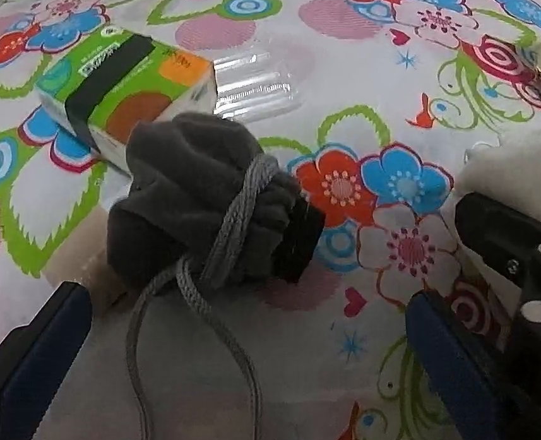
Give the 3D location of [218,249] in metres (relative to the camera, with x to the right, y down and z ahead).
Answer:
(-0.014, 0.008, 0.106)

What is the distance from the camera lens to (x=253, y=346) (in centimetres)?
12.0

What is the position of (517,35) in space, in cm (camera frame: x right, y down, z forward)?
(19.6, -13.5, 23.1)

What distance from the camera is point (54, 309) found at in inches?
3.51

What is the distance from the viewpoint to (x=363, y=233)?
0.466 ft

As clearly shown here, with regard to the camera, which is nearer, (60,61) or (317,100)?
(60,61)

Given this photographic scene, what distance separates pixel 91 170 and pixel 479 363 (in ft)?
0.542

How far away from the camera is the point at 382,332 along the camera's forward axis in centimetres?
12.1

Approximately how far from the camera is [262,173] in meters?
0.109

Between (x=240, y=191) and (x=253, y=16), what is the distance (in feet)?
0.606

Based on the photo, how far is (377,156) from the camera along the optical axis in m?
0.163

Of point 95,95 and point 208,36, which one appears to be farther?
point 208,36

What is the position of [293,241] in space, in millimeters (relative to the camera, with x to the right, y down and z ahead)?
(7, 6, 114)

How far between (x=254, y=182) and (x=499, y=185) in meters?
0.075

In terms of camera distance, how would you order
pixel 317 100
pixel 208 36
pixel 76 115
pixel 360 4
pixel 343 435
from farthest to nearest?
pixel 360 4 → pixel 208 36 → pixel 317 100 → pixel 76 115 → pixel 343 435

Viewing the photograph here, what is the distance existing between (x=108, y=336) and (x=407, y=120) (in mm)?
159

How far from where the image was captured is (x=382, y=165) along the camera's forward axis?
160mm

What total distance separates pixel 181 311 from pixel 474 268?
10.7 centimetres

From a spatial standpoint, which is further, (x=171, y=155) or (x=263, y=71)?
(x=263, y=71)

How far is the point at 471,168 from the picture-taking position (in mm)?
117

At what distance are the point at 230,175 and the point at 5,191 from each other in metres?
0.126

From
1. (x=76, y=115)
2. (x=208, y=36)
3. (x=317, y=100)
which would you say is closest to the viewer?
(x=76, y=115)

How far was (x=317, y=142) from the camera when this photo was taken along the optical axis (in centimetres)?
16.9
